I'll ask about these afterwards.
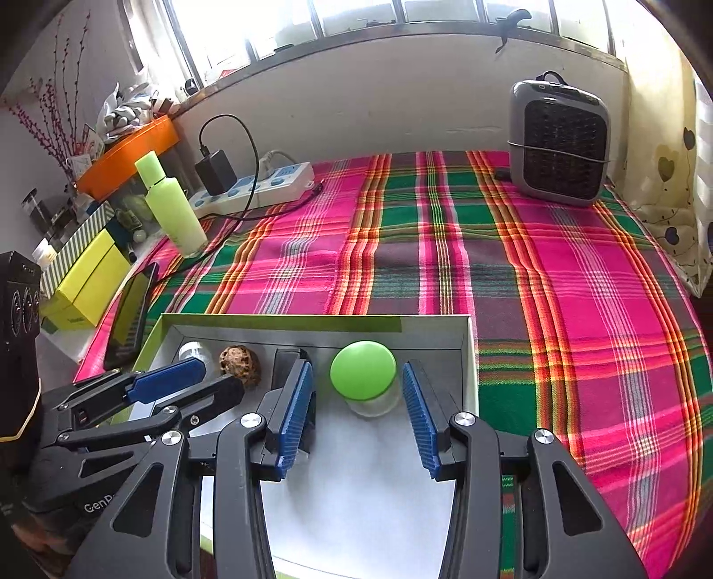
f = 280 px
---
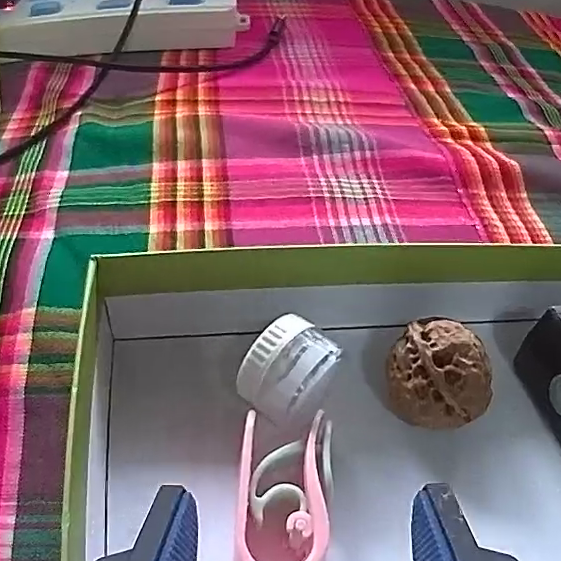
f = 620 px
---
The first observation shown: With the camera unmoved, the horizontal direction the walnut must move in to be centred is right.
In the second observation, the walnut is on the right.
